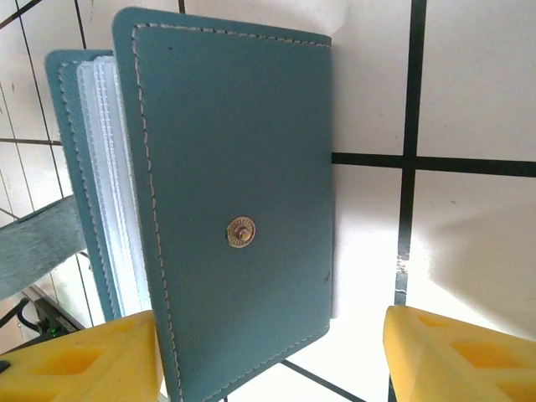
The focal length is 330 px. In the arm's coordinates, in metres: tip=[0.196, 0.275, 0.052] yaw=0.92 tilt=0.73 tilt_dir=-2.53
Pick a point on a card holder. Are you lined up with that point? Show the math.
Card holder: at (228, 98)
Where the gripper would land, going straight down: (337, 279)
Offset right in the picture: about -0.012 m
Offset up in the picture: about 0.062 m
Picture right, in the arm's axes = (cos(yaw), sin(yaw)) = (cos(0.92), sin(0.92)) = (0.606, 0.796)
Picture up, in the arm's axes = (-sin(yaw), cos(yaw)) = (-0.796, 0.606)
Move = offset right * picture right + offset up * picture up = -0.012 * (0.606, 0.796) + 0.062 * (-0.796, 0.606) = (-0.057, 0.028) m
Target = tip + move = (0.196, 0.275) + (-0.057, 0.028) = (0.139, 0.303) m
Length of the move = sqrt((-0.057)^2 + 0.028^2) = 0.064 m
Lined up (within 0.02 m)? 0.064 >= 0.02, so no
